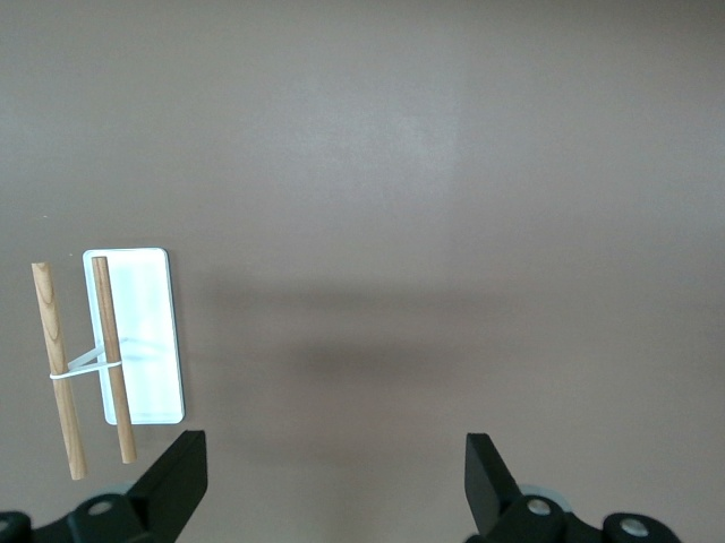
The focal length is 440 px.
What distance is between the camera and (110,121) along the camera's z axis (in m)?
0.535

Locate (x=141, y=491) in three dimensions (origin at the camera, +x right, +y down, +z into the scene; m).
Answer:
(-0.059, 0.057, 0.115)

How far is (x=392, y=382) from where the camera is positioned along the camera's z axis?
590mm

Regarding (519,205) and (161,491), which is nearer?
(161,491)

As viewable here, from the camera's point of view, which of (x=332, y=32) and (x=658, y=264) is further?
(x=658, y=264)

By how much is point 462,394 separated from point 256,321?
0.959ft

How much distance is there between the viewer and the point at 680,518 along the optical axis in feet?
2.036

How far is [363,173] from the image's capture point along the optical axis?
1.780 ft

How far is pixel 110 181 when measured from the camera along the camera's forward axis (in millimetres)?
547

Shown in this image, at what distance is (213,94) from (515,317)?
1.545 ft

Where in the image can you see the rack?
(126, 341)

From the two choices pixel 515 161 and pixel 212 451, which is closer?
pixel 515 161

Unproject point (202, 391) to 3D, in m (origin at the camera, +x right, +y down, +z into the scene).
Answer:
(-0.223, 0.158, 0.595)

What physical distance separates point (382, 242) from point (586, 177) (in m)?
0.265

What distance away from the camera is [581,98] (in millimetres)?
525

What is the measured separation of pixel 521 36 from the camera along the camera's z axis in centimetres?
51.4

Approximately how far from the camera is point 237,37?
51.7 centimetres

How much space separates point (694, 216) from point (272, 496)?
26.63 inches
